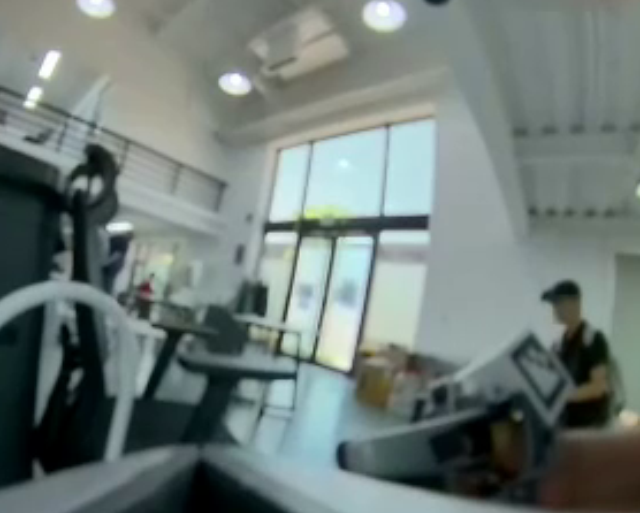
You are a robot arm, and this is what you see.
Which sits further from the lens, pixel (277, 86) or pixel (417, 83)?
pixel (277, 86)
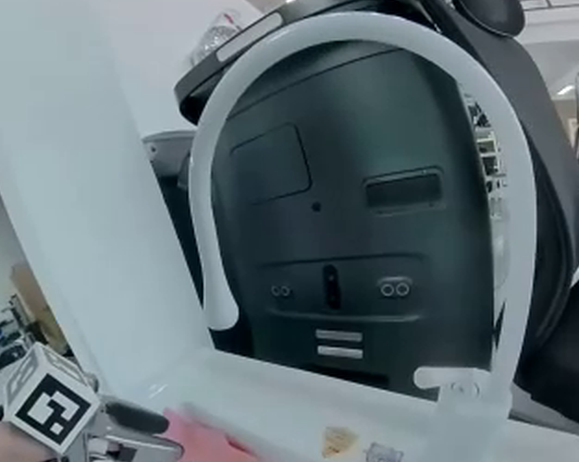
Which sits further from the lens, pixel (84, 167) or pixel (12, 333)?
pixel (12, 333)
